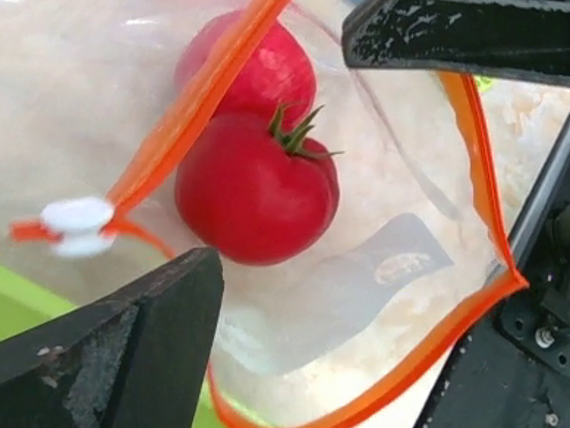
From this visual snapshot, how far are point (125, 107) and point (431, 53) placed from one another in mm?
243

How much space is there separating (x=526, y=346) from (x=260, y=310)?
0.184m

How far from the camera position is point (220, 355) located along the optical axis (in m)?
0.357

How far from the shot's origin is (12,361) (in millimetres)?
91

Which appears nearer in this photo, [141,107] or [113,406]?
[113,406]

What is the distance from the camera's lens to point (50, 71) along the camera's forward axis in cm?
38.0

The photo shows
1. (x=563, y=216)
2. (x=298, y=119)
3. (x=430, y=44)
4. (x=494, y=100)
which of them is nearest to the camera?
(x=430, y=44)

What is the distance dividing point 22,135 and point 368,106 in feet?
0.704

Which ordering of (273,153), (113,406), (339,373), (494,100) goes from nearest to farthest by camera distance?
1. (113,406)
2. (273,153)
3. (339,373)
4. (494,100)

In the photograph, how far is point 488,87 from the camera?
1.593 feet

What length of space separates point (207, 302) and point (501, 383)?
1.023ft

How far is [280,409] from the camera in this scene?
0.357 m

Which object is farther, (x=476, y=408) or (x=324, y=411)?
(x=476, y=408)

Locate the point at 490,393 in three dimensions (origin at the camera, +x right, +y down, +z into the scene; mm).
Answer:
(131, 115, 394)

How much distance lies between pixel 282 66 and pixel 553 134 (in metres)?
0.266

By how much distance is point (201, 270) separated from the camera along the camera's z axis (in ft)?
0.460

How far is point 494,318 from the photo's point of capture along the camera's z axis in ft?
1.357

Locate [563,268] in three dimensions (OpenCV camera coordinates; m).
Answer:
(0.198, 0.040, 0.428)

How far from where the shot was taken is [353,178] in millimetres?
420

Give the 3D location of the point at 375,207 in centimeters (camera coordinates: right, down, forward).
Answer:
(6.1, -0.4, 41.8)

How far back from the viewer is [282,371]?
36.0 centimetres

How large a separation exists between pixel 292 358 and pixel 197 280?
228 millimetres

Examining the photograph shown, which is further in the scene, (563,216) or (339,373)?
(563,216)
